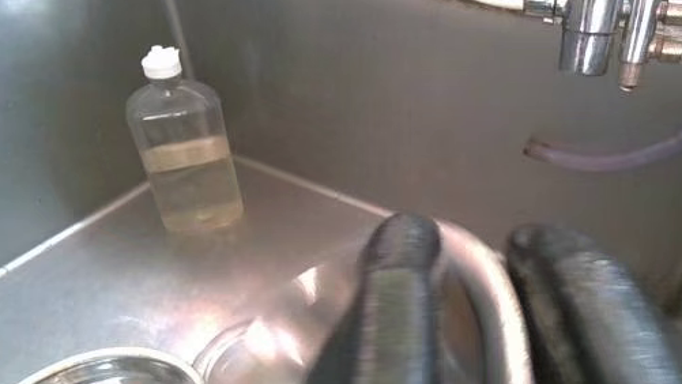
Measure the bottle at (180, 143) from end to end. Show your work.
Actual size ≈ 16.4 cm
Edges: (159, 46), (200, 230)
Apparent size = √((200 - 159)² + (230 - 46)²) = 189 px
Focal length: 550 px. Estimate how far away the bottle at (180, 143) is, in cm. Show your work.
Depth = focal length · actual size / apparent size = 550 · 16.4 / 189 = 47.7 cm
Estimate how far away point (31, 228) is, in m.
0.48
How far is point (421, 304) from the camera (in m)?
0.07
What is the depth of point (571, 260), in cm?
8.0
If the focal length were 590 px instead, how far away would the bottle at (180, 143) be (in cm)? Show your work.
Depth = focal length · actual size / apparent size = 590 · 16.4 / 189 = 51.2 cm
